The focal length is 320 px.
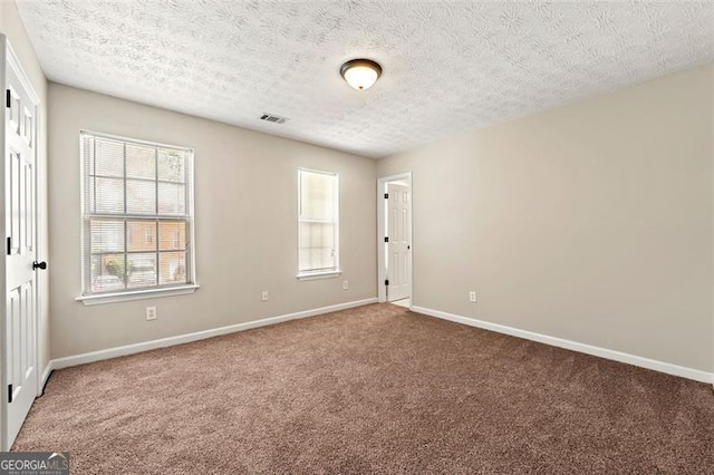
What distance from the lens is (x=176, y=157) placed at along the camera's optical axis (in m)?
3.49

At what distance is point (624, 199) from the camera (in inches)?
115

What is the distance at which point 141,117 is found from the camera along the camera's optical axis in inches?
127

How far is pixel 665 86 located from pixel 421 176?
2.62m

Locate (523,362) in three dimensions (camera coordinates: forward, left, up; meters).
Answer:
(2.91, -1.49, -1.12)

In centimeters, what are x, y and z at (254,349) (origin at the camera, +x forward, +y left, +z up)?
(327, 103, -113)

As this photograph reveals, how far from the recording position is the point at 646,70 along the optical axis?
2594 mm

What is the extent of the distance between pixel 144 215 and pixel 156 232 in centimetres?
20

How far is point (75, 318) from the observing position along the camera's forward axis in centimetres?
287

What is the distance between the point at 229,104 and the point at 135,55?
3.05ft

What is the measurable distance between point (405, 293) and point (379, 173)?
2.19 meters

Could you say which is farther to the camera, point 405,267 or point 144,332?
point 405,267

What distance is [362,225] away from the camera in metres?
5.23

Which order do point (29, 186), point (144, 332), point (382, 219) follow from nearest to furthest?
point (29, 186) < point (144, 332) < point (382, 219)

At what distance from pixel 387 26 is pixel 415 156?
2.83 m

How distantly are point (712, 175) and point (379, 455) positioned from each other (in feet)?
10.4

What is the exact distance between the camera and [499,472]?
61.9 inches

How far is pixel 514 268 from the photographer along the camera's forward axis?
371cm

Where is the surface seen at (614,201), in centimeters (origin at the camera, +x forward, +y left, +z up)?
(297, -235, 33)

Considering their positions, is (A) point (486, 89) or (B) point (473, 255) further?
(B) point (473, 255)

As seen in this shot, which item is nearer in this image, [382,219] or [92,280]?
[92,280]

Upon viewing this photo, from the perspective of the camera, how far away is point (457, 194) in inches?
169

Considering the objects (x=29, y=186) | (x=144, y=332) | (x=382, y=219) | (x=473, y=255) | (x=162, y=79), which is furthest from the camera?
(x=382, y=219)
